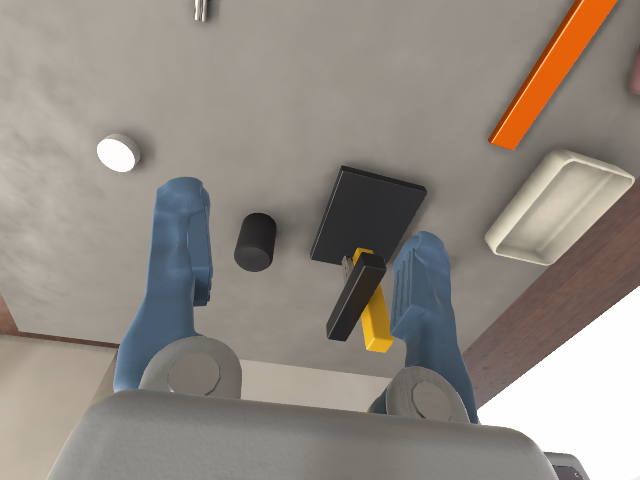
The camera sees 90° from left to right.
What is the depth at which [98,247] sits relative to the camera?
0.404 metres

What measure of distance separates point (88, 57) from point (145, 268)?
25.1 centimetres

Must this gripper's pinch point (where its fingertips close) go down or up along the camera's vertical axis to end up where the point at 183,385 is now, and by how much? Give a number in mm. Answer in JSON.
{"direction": "down", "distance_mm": 31}

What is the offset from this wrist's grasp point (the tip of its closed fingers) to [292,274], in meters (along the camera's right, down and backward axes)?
(-0.034, 0.052, -0.321)

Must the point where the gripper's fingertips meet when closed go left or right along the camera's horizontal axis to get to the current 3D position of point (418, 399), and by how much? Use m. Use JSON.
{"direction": "right", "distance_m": 0.025}

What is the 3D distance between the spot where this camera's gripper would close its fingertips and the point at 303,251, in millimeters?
296

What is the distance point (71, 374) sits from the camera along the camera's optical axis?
1677 millimetres

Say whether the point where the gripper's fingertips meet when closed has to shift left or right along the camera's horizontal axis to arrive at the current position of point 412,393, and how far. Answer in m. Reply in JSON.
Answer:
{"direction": "right", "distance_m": 0.024}

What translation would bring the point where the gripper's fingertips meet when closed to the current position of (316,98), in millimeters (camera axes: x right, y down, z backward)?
(1, -128, -177)

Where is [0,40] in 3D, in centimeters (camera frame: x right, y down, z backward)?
(-26.4, -16.5, -26.5)

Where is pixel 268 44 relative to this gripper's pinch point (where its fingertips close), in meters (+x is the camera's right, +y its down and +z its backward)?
(-0.040, -0.161, -0.149)

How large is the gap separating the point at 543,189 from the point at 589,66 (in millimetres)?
114

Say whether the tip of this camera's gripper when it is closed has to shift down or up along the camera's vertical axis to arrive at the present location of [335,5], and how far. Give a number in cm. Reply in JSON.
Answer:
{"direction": "up", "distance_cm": 18.3}

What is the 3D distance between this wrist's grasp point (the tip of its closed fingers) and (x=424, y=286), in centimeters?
4.7

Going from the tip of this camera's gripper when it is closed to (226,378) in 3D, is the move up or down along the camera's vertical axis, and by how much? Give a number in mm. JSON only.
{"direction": "down", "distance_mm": 31}

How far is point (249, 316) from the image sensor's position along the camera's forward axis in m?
0.498

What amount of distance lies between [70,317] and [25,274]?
94 millimetres

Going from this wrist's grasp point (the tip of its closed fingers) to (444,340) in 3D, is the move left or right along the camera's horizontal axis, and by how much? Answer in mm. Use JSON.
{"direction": "right", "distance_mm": 38}

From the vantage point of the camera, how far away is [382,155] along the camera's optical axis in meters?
0.338

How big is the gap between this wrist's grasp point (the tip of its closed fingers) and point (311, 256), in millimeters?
284
